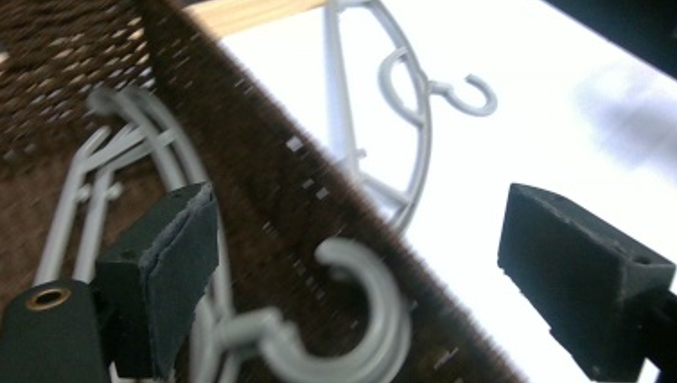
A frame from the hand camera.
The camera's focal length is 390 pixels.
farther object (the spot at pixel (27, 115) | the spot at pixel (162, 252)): the spot at pixel (27, 115)
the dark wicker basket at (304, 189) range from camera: 211 mm
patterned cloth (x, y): patterned cloth not found
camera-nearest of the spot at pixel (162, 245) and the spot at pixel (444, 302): the spot at pixel (162, 245)
